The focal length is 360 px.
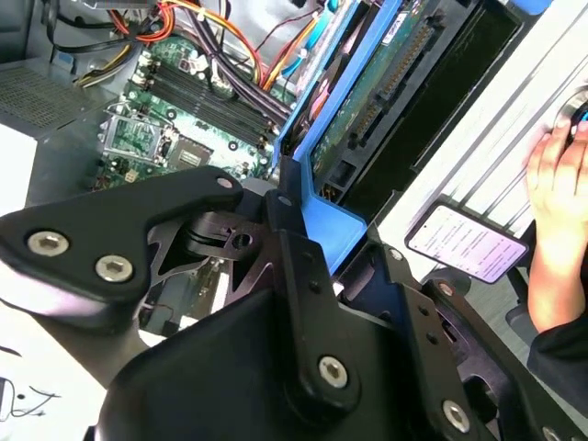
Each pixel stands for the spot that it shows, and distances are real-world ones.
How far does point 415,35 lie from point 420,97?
0.020m

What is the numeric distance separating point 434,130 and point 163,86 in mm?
330

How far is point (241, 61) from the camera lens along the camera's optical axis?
379 mm

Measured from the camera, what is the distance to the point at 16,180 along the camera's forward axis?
0.929 ft

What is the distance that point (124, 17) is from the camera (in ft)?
1.073

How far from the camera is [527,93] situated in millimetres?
404

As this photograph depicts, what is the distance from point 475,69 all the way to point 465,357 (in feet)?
0.295

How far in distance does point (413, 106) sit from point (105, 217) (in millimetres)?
102

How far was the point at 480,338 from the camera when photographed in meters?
0.100

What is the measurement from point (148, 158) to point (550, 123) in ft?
1.541

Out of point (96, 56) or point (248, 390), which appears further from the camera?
point (96, 56)

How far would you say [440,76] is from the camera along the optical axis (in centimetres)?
11.9

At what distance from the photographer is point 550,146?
411mm

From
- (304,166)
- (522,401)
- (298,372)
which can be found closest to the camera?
(298,372)

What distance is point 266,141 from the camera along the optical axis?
1.322 feet

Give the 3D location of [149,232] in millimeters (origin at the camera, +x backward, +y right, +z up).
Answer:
(-81, -32, -3)

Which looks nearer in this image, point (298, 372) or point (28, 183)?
point (298, 372)

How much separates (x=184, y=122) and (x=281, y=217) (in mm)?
335

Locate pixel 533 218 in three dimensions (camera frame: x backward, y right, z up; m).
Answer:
(-0.486, 0.324, 0.000)

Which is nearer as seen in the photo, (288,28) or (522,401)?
(522,401)

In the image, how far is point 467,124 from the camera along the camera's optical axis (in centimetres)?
42.0

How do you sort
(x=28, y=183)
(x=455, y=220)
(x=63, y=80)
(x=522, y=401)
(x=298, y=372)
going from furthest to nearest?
(x=455, y=220) > (x=63, y=80) > (x=28, y=183) > (x=522, y=401) > (x=298, y=372)

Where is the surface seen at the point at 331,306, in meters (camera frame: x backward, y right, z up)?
(-0.078, 0.008, -0.019)
